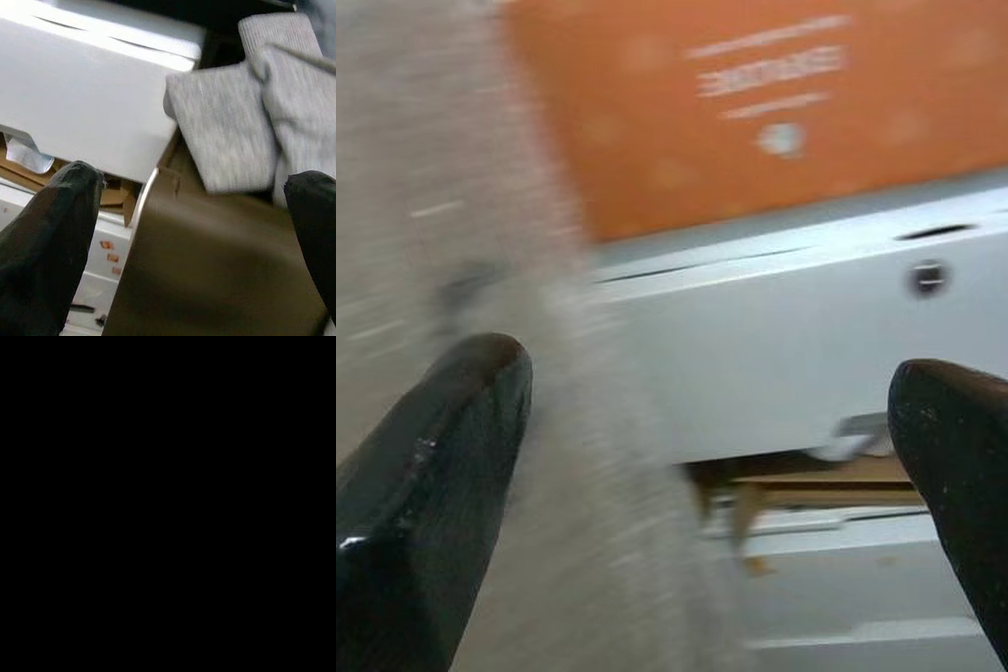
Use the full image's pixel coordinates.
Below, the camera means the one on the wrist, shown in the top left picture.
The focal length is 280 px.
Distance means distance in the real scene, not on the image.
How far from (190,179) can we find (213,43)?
0.150 metres

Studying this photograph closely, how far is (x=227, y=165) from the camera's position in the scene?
0.159 m

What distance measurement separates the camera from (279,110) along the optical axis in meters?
0.149

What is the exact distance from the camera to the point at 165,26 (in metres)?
0.250

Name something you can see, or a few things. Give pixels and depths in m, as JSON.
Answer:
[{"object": "grey garment", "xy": [228, 133], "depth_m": 0.161}]

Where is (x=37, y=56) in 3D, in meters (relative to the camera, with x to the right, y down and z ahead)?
(-0.122, -0.104, 0.268)

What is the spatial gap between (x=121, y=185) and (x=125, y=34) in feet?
0.627

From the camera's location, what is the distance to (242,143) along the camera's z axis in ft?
0.522

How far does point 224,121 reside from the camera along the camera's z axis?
0.162m

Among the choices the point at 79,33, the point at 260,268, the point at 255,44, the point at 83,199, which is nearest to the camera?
the point at 83,199

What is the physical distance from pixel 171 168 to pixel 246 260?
0.065m

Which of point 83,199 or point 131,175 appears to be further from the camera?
point 131,175

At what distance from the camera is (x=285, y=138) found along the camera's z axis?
14.7 centimetres

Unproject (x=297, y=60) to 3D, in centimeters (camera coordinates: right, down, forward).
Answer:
(7.3, -6.0, 15.8)

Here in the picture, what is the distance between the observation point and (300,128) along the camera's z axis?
5.74 inches

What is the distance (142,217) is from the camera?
150mm

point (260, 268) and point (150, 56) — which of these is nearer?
point (260, 268)
